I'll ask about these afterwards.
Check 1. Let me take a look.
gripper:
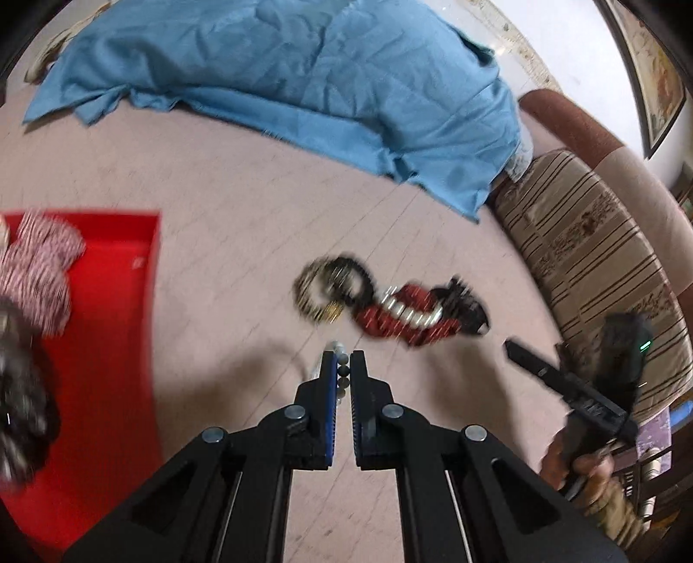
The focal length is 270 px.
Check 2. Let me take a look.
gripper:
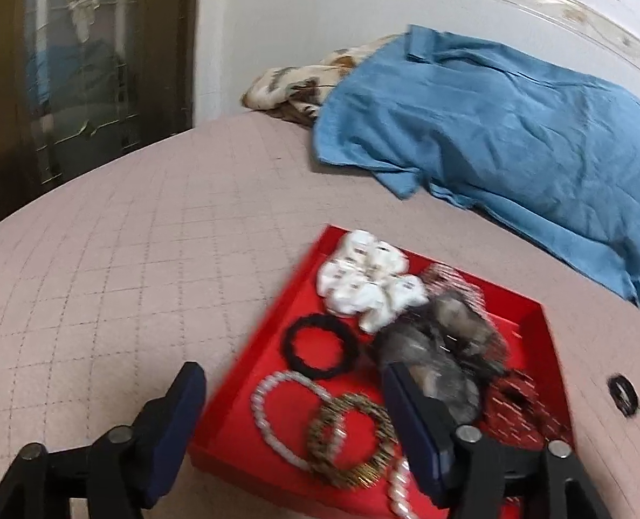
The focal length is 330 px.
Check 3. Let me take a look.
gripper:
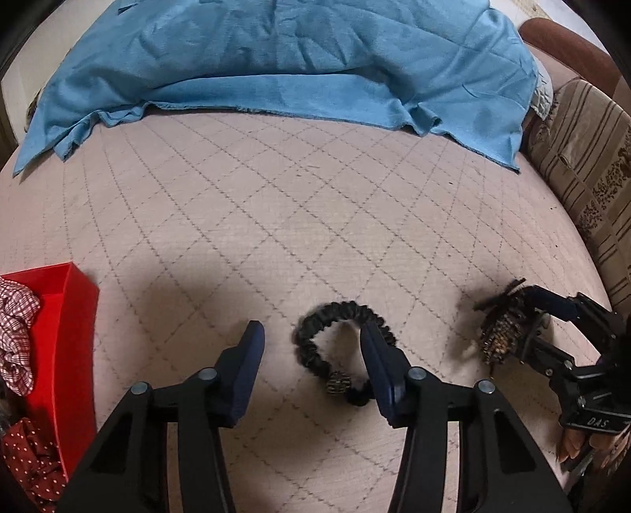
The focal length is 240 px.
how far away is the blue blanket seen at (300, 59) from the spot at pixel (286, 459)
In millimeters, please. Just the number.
391

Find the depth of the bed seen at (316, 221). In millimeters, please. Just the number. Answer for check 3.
167

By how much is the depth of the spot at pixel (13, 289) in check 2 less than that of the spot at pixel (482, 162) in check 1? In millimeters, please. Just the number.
282

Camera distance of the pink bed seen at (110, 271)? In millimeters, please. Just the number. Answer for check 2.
256

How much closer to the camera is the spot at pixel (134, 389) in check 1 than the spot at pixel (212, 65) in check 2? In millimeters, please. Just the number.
845

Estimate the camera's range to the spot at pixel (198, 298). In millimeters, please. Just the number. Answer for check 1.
165

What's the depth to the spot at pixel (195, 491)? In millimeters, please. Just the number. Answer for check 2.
131

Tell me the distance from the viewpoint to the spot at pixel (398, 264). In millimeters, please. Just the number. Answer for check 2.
278

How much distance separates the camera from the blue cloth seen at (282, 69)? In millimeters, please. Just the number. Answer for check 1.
283

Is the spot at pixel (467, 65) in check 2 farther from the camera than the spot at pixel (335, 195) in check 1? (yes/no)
yes

